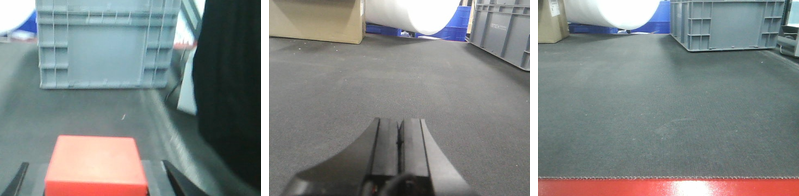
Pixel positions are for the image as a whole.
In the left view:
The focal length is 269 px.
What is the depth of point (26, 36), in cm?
149.9
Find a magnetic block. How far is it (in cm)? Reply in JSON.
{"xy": [95, 188], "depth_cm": 8.9}
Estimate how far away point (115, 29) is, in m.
0.772
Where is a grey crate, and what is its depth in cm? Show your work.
Position in the image: (105, 36)
Endpoints: (37, 36), (174, 36)
Size in pixels = 174 - 37 = 137 px
Actual size ≈ 38.6 cm
Distance = focal length × actual size / size in pixels = 269 × 38.6 / 137 = 75.8 cm
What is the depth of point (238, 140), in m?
0.368
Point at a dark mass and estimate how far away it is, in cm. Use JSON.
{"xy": [232, 77], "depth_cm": 35.8}
